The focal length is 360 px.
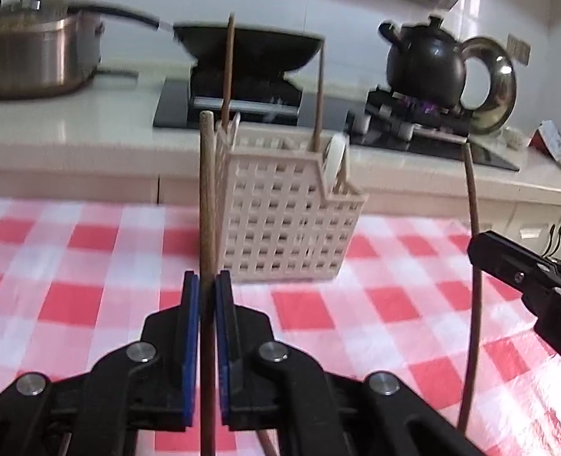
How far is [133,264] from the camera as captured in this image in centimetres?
35.7

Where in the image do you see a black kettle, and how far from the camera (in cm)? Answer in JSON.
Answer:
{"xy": [429, 60], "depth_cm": 69.3}

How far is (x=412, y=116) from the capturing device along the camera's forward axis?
0.729 m

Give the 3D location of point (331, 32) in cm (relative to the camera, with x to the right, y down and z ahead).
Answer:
(17.4, -56.5, 94.1)

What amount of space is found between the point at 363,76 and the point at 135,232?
90.8 centimetres

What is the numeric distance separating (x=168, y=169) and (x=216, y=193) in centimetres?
13.0

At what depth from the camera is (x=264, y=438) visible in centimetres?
22.4

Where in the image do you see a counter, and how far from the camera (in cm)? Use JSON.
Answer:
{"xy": [6, 132], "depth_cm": 36.9}

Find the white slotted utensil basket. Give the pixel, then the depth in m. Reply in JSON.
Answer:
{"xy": [284, 220], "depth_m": 0.345}

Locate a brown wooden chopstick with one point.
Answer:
(207, 190)

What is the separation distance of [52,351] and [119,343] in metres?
0.058

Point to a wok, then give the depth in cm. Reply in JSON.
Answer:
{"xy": [255, 46], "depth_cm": 55.5}

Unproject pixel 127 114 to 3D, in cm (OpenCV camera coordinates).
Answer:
(-24.1, -18.2, 51.3)

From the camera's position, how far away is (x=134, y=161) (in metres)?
0.405

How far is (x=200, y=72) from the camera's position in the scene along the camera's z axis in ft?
1.977

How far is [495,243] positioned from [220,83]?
55.4 cm

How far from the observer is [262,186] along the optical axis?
0.316 m

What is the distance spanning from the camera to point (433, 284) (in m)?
0.436

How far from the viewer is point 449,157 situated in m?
0.627

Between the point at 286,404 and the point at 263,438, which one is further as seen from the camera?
the point at 263,438

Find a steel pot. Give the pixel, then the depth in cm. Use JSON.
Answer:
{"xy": [35, 57], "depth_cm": 46.4}

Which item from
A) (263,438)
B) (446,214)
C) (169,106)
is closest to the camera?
(263,438)

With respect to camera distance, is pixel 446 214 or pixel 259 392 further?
pixel 446 214
